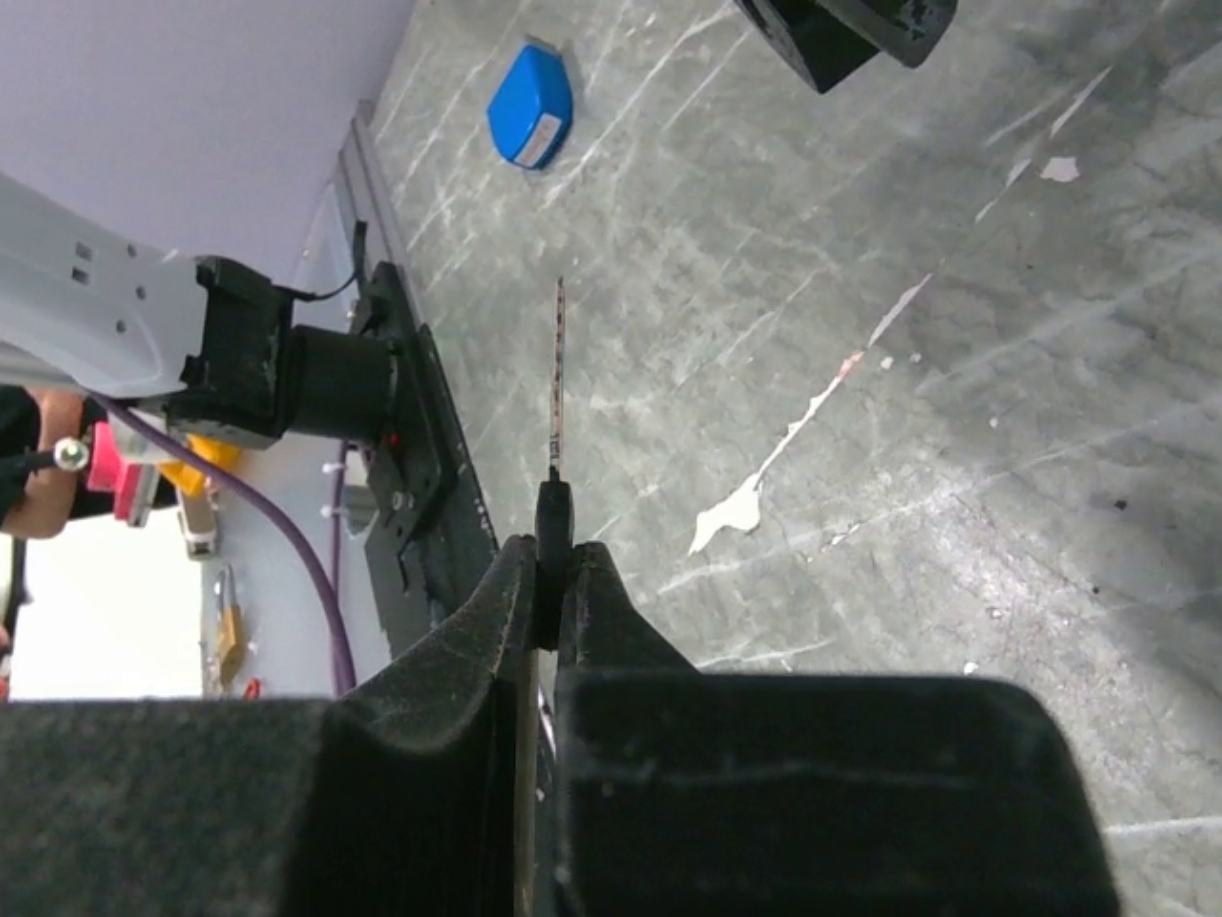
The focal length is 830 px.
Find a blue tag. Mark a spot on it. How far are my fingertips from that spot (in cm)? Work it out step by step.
Where the fingertips would meet: at (565, 559), depth: about 14.9 cm
Blue tag: at (533, 106), depth: about 37.6 cm
Ahead = object depth - fingertip depth = 37.6 - 14.9 = 22.7 cm
Right of the fingertips: about -2.3 cm
Down from the fingertips: about -17.7 cm
Total distance = sqrt(ahead^2 + right^2 + down^2) = sqrt(22.7^2 + (-2.3)^2 + (-17.7)^2) = 28.9 cm
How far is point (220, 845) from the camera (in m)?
0.030
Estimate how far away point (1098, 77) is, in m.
0.188
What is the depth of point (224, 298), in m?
0.411
